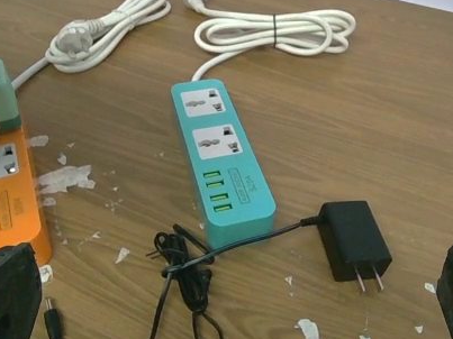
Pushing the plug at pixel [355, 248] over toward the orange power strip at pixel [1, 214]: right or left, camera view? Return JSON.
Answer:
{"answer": "left"}
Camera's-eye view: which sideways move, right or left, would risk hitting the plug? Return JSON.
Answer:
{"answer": "right"}
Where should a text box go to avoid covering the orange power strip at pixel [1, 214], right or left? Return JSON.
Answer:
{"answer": "right"}
